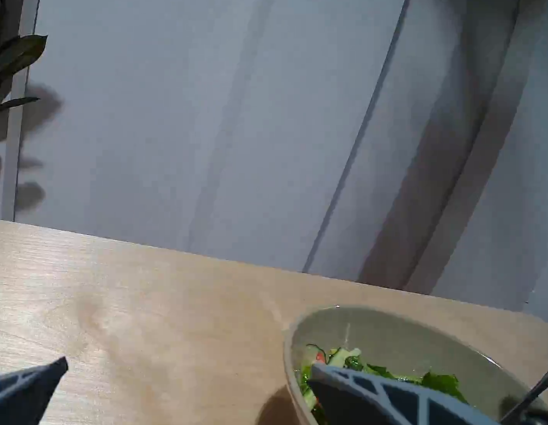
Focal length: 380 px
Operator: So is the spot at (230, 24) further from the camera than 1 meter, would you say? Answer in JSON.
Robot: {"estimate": true}
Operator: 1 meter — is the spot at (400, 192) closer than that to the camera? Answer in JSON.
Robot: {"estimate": false}
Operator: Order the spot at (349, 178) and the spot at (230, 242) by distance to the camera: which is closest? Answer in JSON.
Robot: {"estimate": "spot at (230, 242)"}
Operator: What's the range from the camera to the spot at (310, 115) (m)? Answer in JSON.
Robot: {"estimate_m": 1.52}
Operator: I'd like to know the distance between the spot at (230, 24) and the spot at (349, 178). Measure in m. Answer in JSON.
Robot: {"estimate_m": 0.87}
